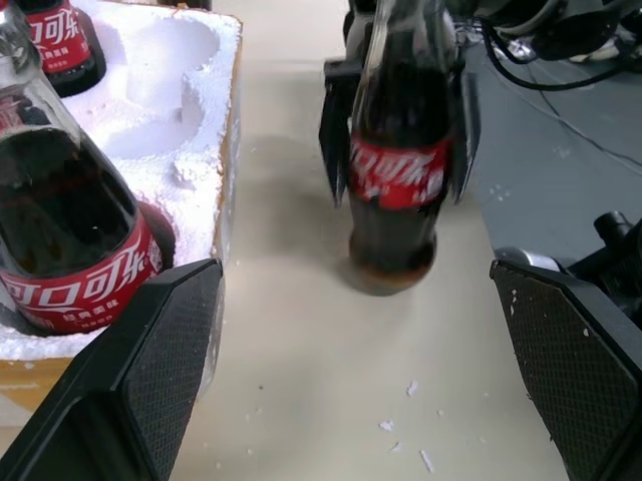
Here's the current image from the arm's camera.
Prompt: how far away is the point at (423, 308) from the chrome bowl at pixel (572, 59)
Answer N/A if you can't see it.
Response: N/A

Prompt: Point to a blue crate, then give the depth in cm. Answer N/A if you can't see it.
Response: N/A

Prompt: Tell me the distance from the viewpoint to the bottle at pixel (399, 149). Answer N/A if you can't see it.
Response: 17.9 centimetres

